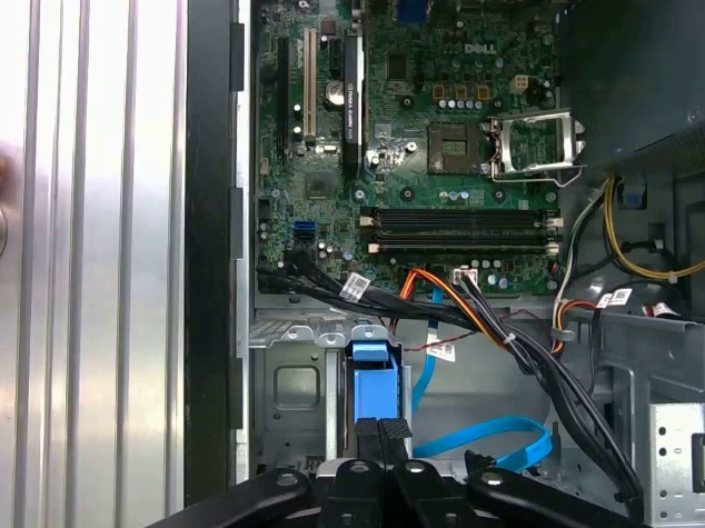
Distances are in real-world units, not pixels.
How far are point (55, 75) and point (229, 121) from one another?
27.6 cm

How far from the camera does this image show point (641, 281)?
32.7cm

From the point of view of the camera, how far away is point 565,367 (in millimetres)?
290

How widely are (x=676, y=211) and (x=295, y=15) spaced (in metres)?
0.361

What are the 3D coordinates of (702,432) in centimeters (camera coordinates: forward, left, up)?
(21.1, -17.0, -8.2)

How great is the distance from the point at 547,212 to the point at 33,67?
44.0cm

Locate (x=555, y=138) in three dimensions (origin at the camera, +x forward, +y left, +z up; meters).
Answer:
(0.361, -0.166, 0.103)

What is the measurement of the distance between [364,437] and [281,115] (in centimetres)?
27.2

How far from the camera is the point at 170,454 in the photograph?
1.178ft

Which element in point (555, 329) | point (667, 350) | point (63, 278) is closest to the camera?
point (667, 350)

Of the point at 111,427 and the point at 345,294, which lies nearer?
the point at 345,294

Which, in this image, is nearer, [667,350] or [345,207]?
[667,350]

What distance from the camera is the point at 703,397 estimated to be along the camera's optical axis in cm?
21.8

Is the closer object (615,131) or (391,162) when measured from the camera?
(615,131)

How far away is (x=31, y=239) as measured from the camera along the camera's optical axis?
0.360 meters

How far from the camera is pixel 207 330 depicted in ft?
0.624

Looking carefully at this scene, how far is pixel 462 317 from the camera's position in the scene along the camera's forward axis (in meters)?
0.305

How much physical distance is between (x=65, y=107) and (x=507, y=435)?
46.3cm

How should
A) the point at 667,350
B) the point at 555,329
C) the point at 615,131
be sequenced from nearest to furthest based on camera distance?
the point at 667,350
the point at 615,131
the point at 555,329

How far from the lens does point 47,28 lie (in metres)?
0.367

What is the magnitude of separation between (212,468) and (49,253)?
0.274 meters

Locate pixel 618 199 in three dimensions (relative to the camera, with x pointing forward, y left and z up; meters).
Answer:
(0.373, -0.226, 0.055)

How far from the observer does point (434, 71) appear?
361mm
